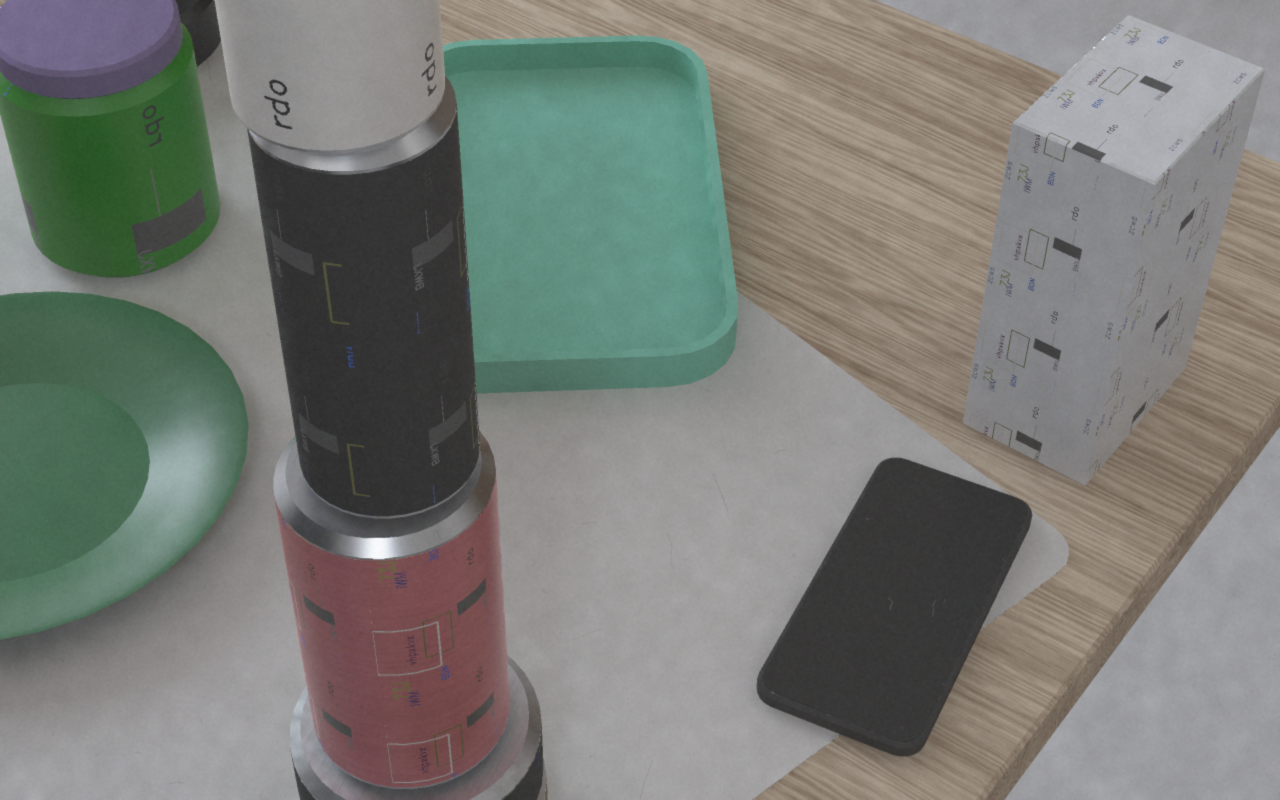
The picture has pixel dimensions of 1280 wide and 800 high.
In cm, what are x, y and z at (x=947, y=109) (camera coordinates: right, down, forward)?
(15.8, -14.9, 106.1)

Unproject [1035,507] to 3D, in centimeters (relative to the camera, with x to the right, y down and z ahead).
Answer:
(16.5, 4.5, 86.4)

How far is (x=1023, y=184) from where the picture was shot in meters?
0.798

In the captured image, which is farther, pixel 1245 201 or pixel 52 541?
pixel 1245 201

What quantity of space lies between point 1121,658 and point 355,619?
1.269 metres

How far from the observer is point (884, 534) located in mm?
840

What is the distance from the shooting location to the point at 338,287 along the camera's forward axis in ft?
1.740

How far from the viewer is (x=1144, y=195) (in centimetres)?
76.4

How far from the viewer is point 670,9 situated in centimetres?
112.3

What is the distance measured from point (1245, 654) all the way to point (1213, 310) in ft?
2.949

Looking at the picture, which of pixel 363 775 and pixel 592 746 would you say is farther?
pixel 592 746

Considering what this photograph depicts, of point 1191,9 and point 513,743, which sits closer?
point 513,743

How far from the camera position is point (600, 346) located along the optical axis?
926 mm

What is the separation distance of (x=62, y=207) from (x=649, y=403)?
0.915 feet

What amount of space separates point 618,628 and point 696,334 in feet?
0.561

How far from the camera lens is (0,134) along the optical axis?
1039mm

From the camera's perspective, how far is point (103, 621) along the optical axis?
32.12 inches
